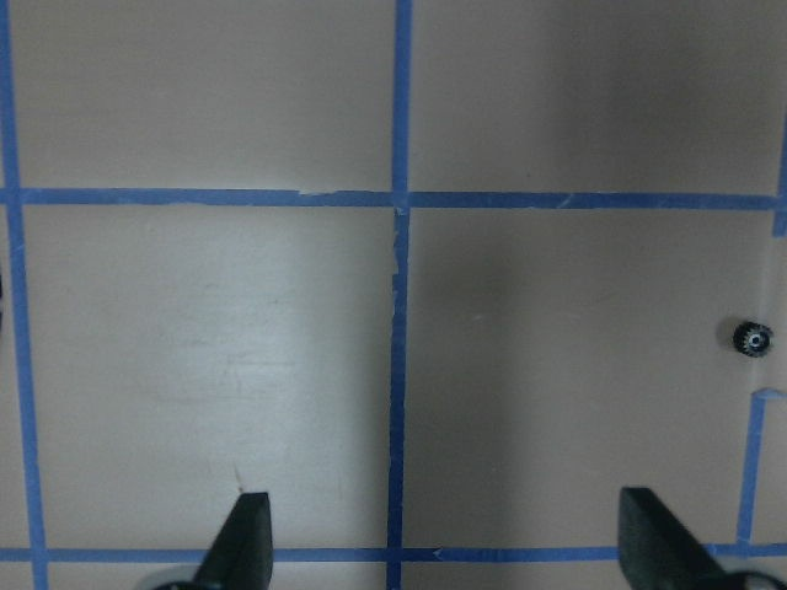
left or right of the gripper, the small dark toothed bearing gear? right
